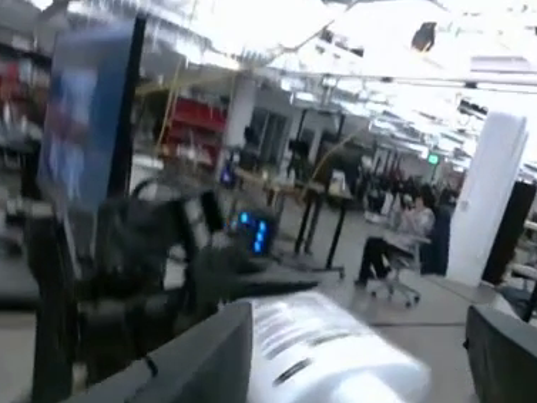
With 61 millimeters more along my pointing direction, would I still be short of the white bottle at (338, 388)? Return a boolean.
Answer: False
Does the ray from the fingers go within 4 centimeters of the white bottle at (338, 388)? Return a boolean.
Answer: False
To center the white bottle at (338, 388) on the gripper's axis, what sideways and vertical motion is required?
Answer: 3 millimeters to the left, 56 millimeters down
